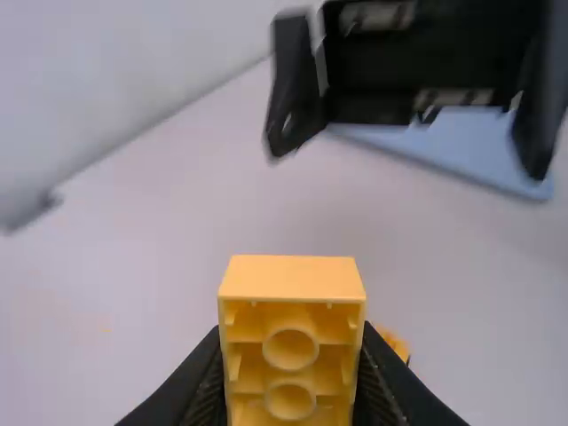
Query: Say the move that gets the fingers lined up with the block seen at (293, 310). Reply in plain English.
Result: That's 0.0 in left and 0.8 in up.
